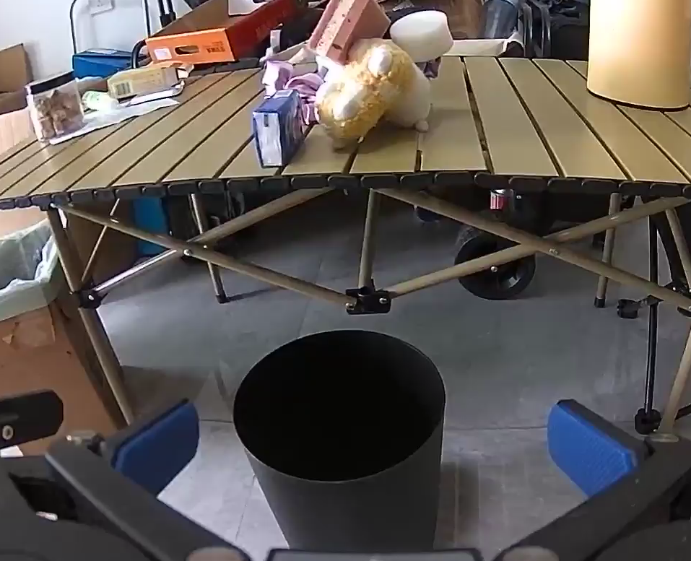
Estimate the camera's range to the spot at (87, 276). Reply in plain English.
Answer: The depth at the spot at (87, 276) is 27.9 inches.
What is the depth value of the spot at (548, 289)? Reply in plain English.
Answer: The distance between the camera and the spot at (548, 289) comes out to 43.7 inches.
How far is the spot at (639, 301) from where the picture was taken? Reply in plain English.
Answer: The z-distance from the camera to the spot at (639, 301) is 39.0 inches.
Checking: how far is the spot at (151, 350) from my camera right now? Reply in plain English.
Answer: As far as I can tell, the spot at (151, 350) is 42.4 inches from the camera.
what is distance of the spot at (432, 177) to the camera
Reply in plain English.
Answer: The spot at (432, 177) is at a depth of 16.8 inches.
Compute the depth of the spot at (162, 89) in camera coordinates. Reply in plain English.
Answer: The depth of the spot at (162, 89) is 33.5 inches.
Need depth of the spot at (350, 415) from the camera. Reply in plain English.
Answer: Along the camera's viewing axis, the spot at (350, 415) is 26.7 inches out.
